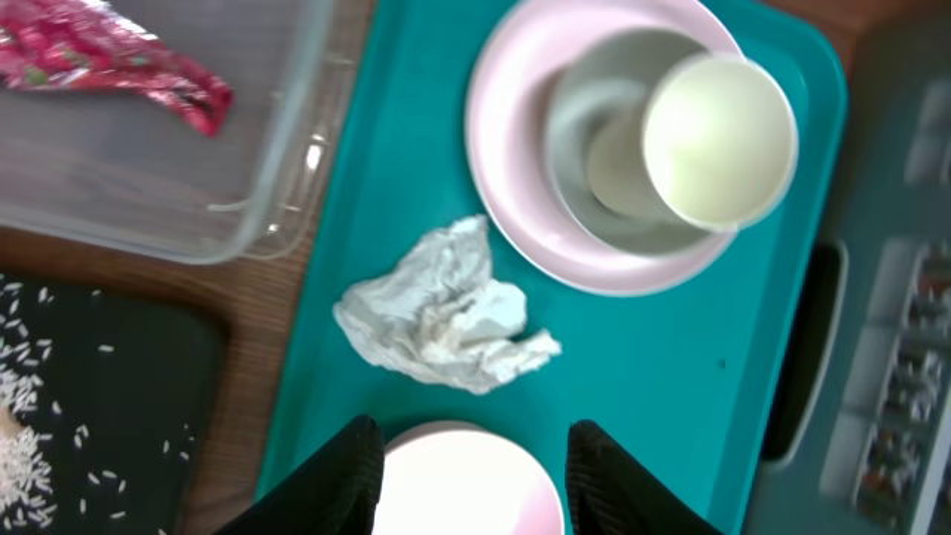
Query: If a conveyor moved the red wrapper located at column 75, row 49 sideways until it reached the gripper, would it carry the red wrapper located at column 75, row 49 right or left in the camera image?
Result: right
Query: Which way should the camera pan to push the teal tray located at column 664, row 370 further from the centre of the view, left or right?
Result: left
